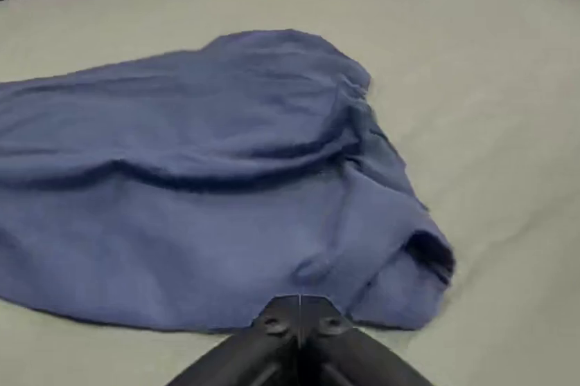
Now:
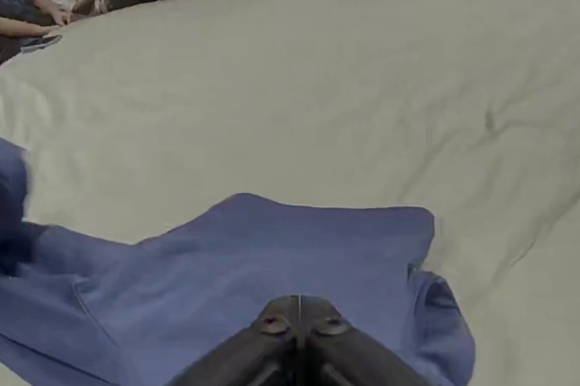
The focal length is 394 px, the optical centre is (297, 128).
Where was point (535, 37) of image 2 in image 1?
[446, 79]
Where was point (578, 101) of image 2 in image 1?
[480, 168]
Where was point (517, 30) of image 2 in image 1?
[426, 67]
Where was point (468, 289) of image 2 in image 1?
out of view
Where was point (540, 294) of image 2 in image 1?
out of view
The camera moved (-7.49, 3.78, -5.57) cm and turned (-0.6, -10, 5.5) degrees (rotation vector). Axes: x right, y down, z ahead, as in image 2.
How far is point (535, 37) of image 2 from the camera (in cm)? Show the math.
In image 1: (446, 79)
Lens distortion: too large to triangulate
Estimated depth ≈ 42.8 cm
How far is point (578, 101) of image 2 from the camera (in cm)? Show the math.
In image 1: (480, 168)
Lens distortion: too large to triangulate
Estimated depth ≈ 31.1 cm
